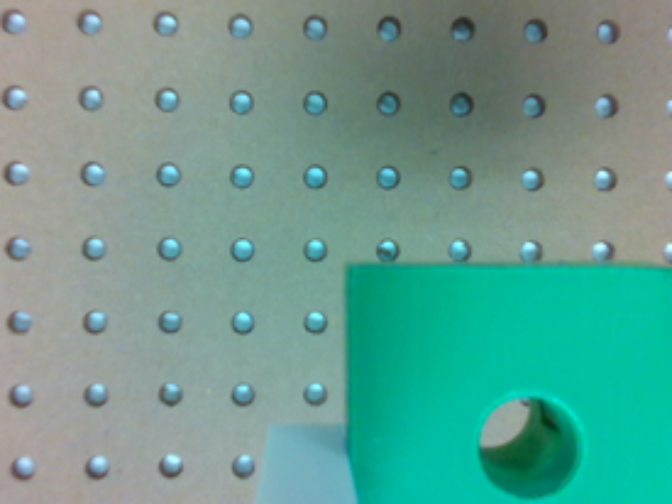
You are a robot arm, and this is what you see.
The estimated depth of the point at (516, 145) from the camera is 258 millimeters.
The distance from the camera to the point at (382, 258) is 258 millimeters.
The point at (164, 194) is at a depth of 253 millimeters.
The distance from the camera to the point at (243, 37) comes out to 253 millimeters.
